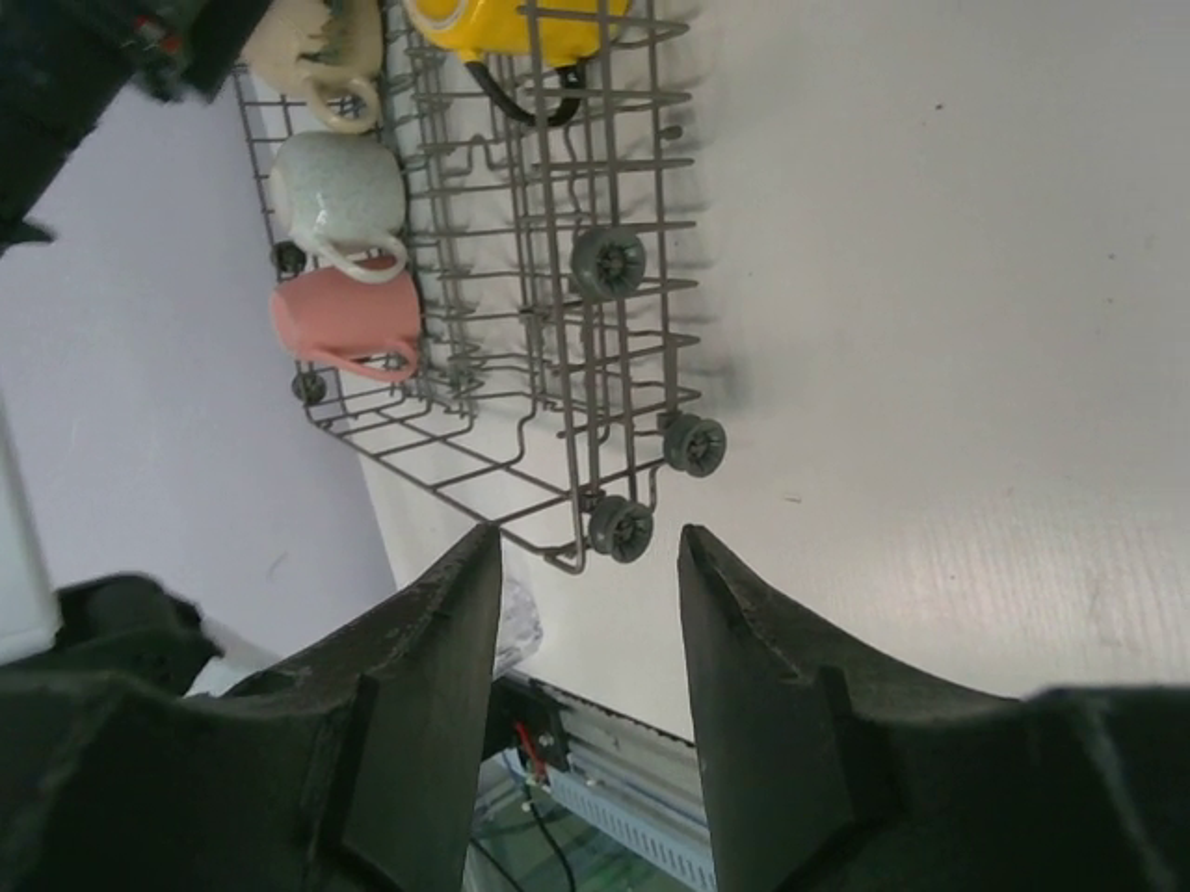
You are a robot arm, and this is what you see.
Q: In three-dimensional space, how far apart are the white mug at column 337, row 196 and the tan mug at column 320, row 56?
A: 9.7 cm
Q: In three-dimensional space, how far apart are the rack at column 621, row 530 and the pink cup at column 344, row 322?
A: 36.2 cm
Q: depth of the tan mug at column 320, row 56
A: 52.3 cm
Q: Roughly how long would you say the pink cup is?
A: 11.9 cm
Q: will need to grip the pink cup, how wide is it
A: 7.6 cm
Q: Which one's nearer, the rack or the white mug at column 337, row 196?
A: The rack
